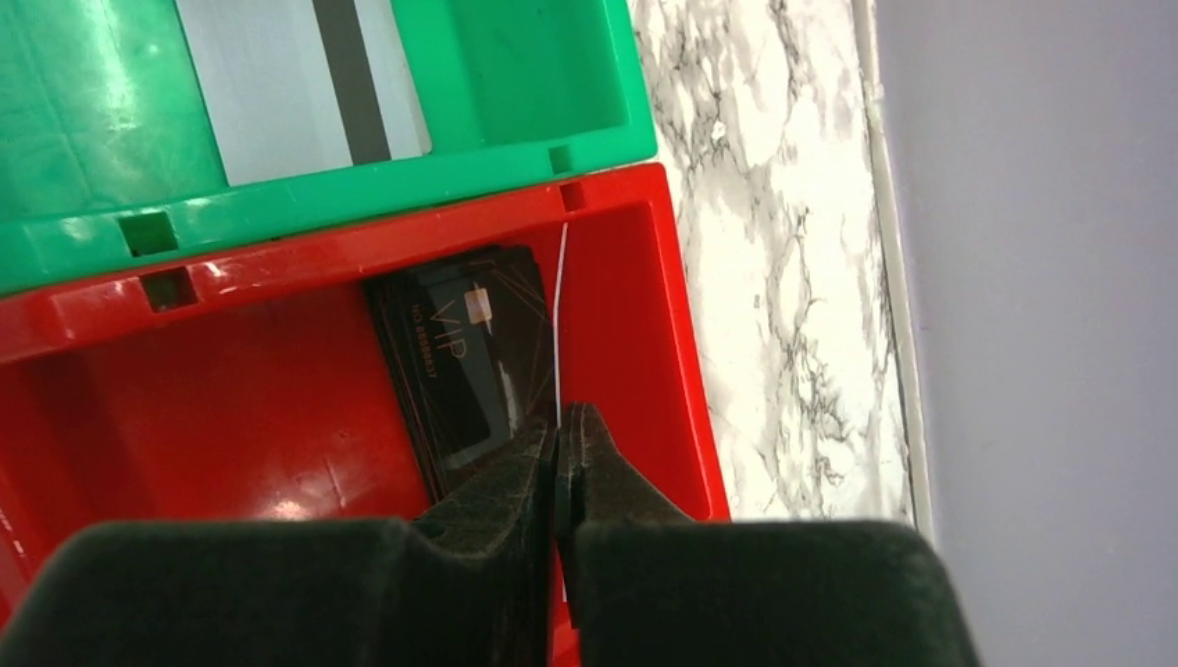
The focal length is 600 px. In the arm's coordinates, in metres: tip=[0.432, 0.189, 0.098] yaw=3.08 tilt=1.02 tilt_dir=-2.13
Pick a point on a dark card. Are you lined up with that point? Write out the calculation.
Dark card: at (460, 309)
Going straight down, the gripper lands at: (449, 388)
Gap right in the picture ≈ 0.003 m
Gap up in the picture ≈ 0.026 m
Picture right, in the arm's axes = (cos(yaw), sin(yaw)) = (cos(3.08), sin(3.08)) = (-0.998, 0.062)
Picture up, in the arm's axes = (-sin(yaw), cos(yaw)) = (-0.062, -0.998)
Move = gap right * picture right + gap up * picture up = 0.003 * (-0.998, 0.062) + 0.026 * (-0.062, -0.998) = (-0.005, -0.026) m
Goal = tip + move = (0.432, 0.189) + (-0.005, -0.026) = (0.427, 0.163) m
Length of the move = sqrt((-0.005)^2 + (-0.026)^2) = 0.026 m
Lined up (within 0.02 m)? 0.026 >= 0.02, so no
